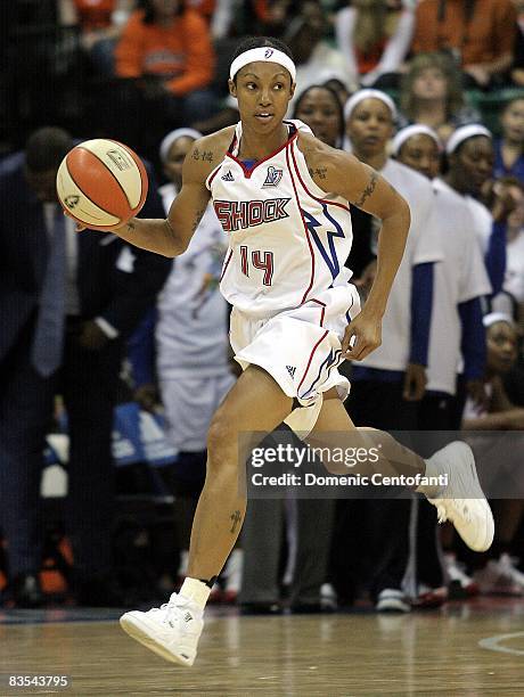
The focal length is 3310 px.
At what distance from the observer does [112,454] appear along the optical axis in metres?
17.7

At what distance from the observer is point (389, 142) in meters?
19.0

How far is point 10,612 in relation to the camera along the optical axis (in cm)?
1648

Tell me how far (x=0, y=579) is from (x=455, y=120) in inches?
176

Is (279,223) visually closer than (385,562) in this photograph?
Yes

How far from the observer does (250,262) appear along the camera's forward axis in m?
11.8

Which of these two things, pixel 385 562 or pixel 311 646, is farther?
pixel 385 562

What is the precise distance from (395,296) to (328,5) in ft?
34.9

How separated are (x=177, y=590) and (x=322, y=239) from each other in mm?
6823

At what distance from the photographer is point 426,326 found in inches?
659

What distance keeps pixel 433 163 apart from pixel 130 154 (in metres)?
6.12

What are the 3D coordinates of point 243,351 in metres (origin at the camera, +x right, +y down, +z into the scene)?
(-0.07, 0.01, 11.48)

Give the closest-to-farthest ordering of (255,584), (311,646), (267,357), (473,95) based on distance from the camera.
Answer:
(267,357), (311,646), (255,584), (473,95)

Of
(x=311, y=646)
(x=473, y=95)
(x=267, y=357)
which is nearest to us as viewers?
(x=267, y=357)

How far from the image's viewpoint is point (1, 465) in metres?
17.3

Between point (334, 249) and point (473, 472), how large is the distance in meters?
1.27

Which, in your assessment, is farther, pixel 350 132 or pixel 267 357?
pixel 350 132

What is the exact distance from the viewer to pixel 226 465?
1103 centimetres

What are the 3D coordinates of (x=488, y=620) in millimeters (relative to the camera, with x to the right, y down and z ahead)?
(1070, 1285, 15664)

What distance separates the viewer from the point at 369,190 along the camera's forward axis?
1174 centimetres

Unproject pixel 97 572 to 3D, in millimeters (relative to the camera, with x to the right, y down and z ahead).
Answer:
(-859, 1168, 17281)

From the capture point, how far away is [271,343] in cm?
1137

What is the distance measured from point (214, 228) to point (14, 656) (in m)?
6.29
